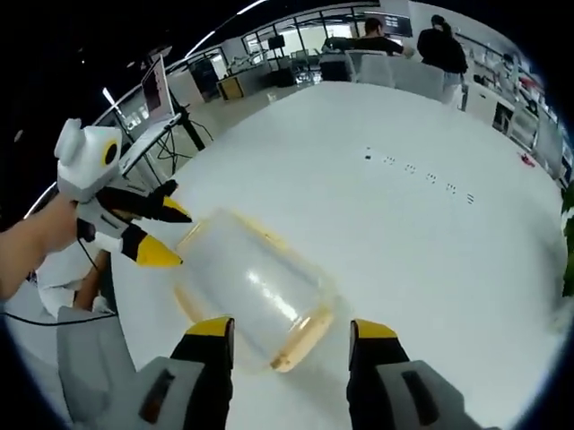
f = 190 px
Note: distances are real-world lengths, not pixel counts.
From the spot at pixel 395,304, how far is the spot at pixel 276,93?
Close to 4279 millimetres.

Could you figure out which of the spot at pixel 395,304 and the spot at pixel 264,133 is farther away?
The spot at pixel 264,133 is deeper.

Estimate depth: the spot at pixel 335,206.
The camera is 270 millimetres from the spot at pixel 335,206.

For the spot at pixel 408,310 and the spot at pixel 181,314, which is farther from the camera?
The spot at pixel 181,314 is the more distant one.

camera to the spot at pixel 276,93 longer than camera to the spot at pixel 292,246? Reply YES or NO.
YES

